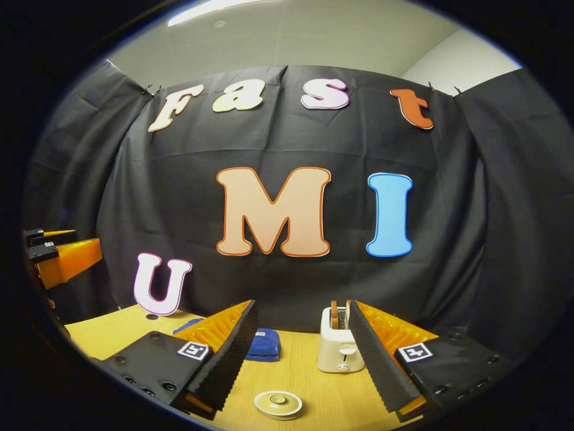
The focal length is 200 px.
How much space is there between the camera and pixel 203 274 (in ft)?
2.114

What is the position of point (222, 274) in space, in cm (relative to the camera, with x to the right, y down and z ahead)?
(-23.8, 23.8, 63.9)

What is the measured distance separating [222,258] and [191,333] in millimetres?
592

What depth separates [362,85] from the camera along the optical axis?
27.89 inches

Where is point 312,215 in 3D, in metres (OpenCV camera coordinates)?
(0.081, 0.001, 0.607)

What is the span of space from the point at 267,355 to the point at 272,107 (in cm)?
98.2

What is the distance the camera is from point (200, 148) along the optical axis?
0.663 metres

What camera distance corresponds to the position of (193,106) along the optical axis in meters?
0.697

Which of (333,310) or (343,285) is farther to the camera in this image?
(343,285)

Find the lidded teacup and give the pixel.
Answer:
[278,404]

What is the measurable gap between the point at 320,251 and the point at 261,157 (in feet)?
1.376

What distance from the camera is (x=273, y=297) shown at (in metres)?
0.618

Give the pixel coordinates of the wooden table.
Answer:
(106, 335)

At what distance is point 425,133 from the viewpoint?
0.613 meters

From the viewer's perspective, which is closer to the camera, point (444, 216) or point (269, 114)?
point (444, 216)

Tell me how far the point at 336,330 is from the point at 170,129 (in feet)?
3.409

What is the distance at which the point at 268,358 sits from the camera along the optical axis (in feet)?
1.270

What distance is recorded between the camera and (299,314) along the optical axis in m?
0.598
